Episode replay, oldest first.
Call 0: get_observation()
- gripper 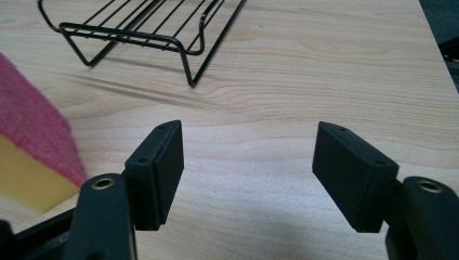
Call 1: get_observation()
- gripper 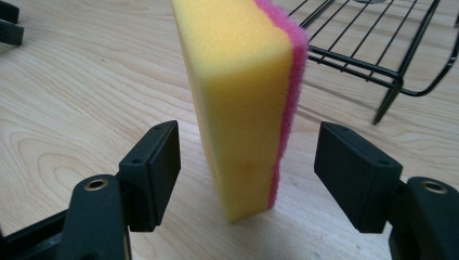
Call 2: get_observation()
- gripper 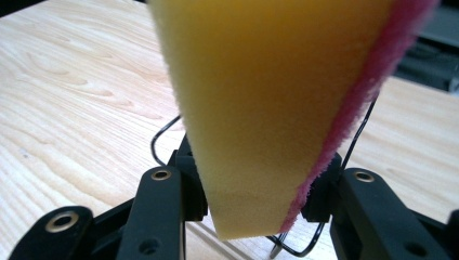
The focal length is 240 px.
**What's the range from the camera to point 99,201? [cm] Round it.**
22 cm.

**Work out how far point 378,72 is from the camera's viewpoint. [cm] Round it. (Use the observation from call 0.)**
19 cm.

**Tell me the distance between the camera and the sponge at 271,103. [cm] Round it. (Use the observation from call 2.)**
4 cm.

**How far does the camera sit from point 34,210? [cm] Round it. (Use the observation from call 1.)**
15 cm.

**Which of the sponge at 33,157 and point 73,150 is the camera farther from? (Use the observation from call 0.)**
Point 73,150.

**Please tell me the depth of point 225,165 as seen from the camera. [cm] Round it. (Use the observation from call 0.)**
15 cm.

